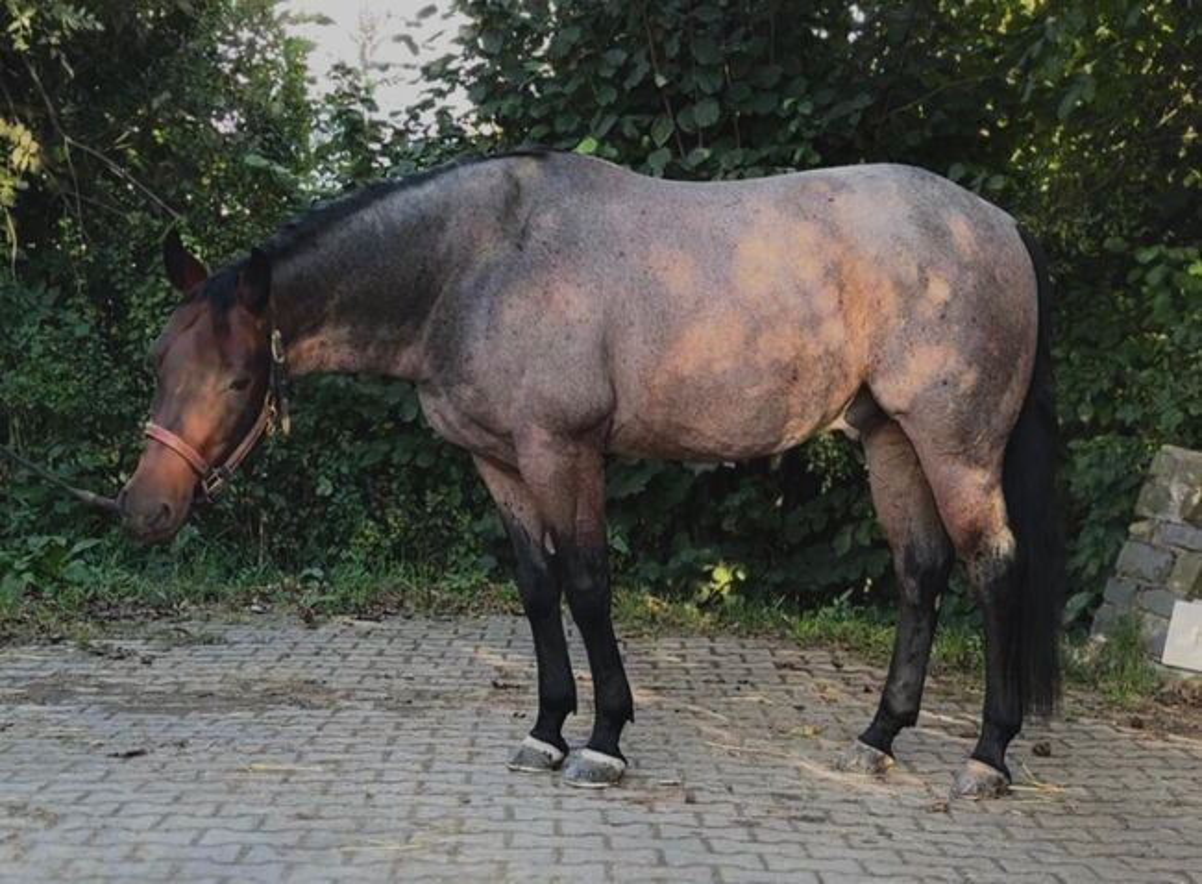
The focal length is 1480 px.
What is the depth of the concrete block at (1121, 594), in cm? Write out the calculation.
Endpoints: (1103, 592), (1137, 592)
Real span ≈ 15.6 cm
Span in pixels = 1137 - 1103 = 34 px
Depth = focal length × real span / span in pixels = 1480 × 15.6 / 34 = 679.1 cm
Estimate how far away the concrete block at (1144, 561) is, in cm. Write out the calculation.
Endpoints: (1118, 555), (1172, 569)
Real span ≈ 25.1 cm
Span in pixels = √((1172 - 1118)² + (569 - 555)²) = 56 px
Depth = focal length × real span / span in pixels = 1480 × 25.1 / 56 = 663.4 cm
